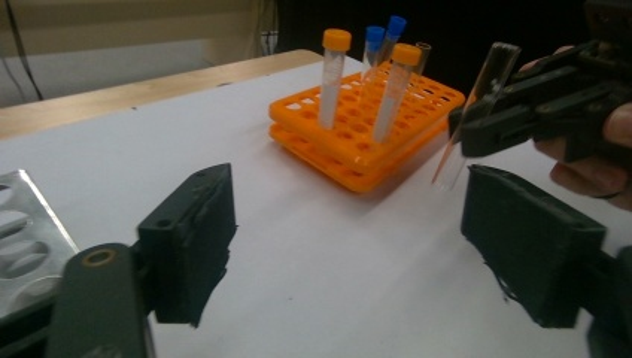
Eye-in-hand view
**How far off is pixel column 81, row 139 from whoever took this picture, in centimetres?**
It's roughly 30.7 centimetres from the lens.

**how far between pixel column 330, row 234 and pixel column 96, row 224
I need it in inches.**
Just about 6.9 inches.

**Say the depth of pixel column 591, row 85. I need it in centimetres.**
Somewhere near 21.0 centimetres.

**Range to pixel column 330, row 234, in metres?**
0.263 metres.

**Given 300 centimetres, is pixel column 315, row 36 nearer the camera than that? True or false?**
True

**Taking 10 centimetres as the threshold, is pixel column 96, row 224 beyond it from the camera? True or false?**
True

